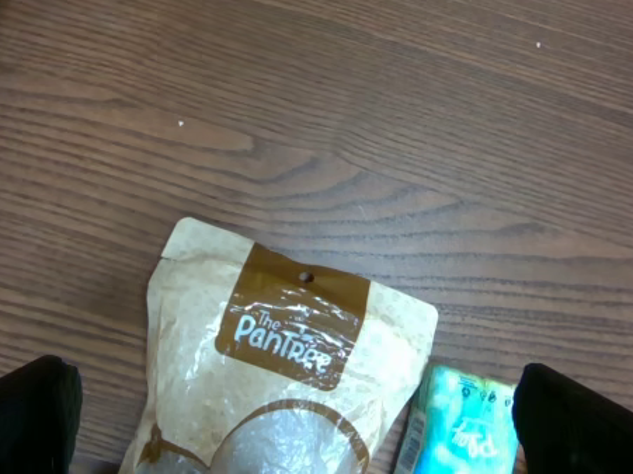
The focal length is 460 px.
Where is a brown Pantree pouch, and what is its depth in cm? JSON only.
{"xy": [289, 345], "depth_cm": 22.9}
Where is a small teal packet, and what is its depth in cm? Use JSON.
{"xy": [462, 441], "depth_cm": 22.9}
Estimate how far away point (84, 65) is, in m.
0.269
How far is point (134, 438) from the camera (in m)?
0.237
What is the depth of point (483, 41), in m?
0.299
